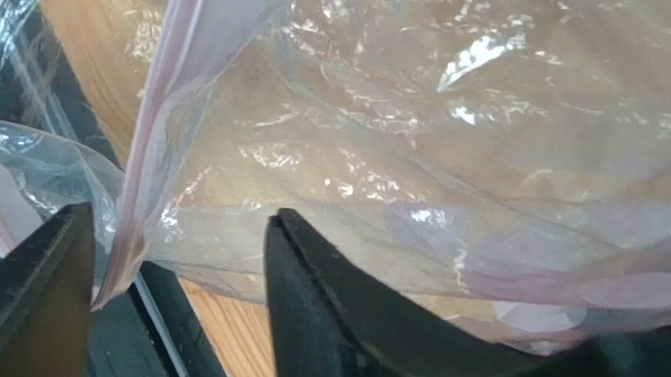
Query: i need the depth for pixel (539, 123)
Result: 33.6 centimeters.
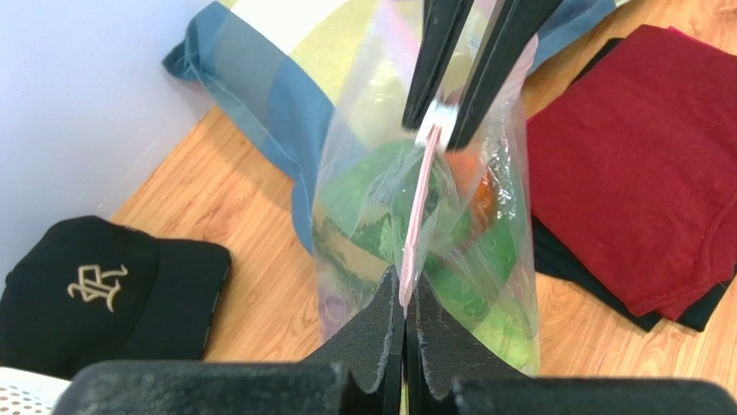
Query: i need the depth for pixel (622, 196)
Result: 39.7 centimeters.
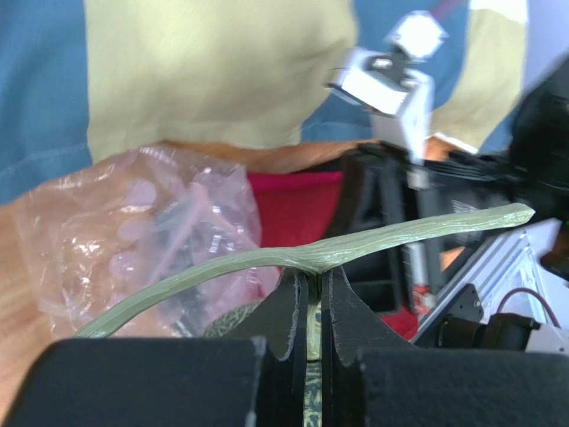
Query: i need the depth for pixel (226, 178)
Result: 35.7 centimeters.
